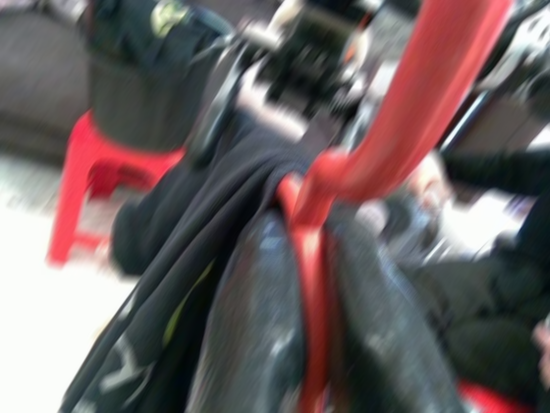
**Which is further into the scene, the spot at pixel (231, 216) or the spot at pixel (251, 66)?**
spot at pixel (251, 66)

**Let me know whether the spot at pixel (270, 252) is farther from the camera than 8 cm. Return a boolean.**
False

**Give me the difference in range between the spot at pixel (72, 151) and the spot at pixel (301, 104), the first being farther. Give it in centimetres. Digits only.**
54.9

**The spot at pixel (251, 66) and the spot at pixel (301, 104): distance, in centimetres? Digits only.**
3.9

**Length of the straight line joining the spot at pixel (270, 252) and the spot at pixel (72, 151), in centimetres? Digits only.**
85.6

